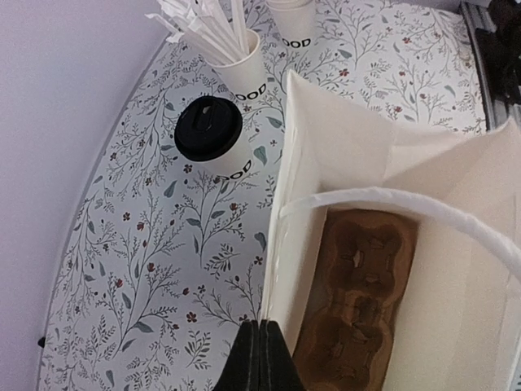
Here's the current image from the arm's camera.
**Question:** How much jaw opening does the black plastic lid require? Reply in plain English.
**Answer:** It's about 3.4 inches across.

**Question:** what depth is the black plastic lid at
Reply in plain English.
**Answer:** 12.3 inches from the camera.

